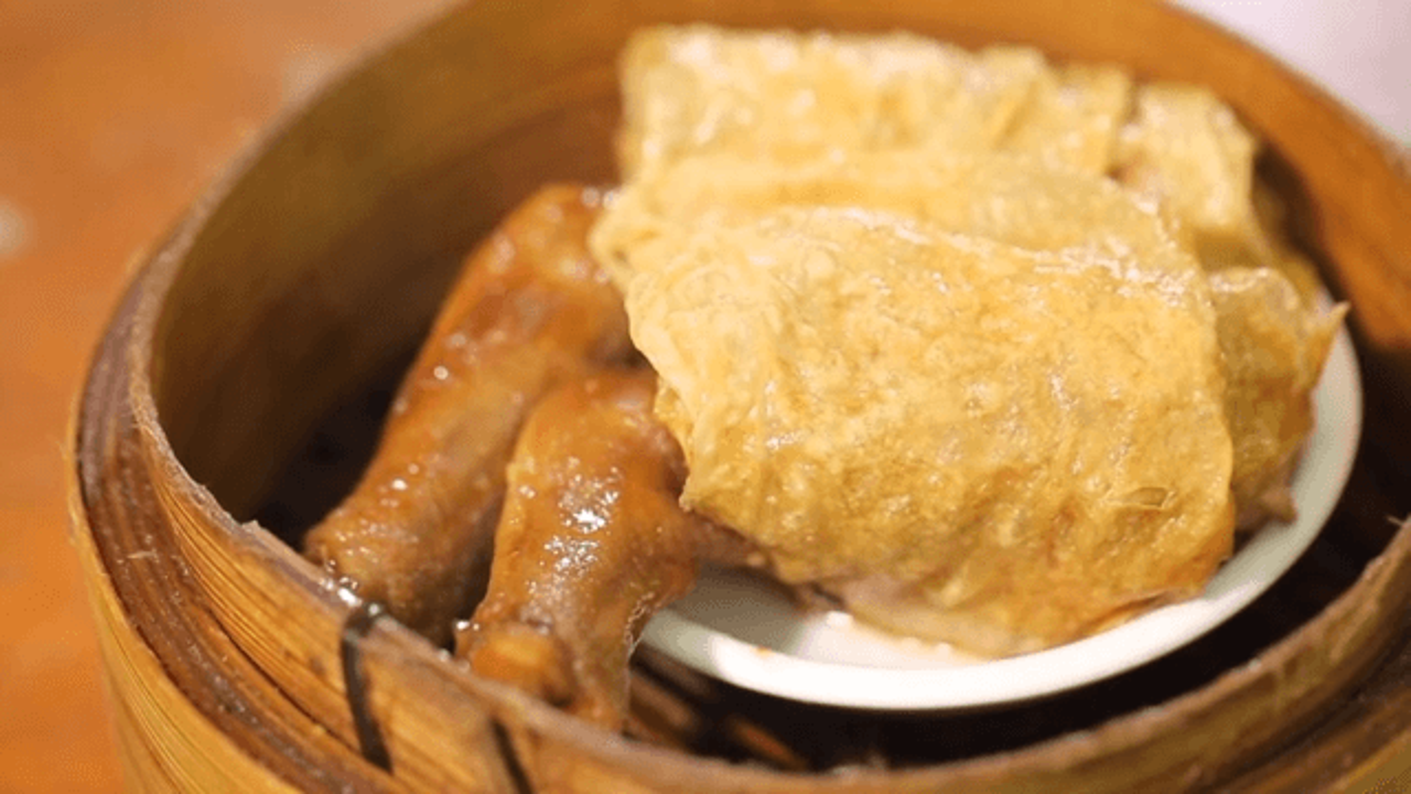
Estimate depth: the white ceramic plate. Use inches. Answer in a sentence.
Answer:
The camera's distance to the white ceramic plate comes out to 9.2 inches.
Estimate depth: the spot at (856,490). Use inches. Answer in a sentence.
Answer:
Judging by eye, the spot at (856,490) is 9.3 inches from the camera.
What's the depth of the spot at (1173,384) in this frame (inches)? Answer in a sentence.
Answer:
The spot at (1173,384) is at a depth of 9.2 inches.
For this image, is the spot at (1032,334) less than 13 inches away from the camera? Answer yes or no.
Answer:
Yes
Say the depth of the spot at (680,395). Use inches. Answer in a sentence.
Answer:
From the viewpoint of this photo, the spot at (680,395) is 9.3 inches away.
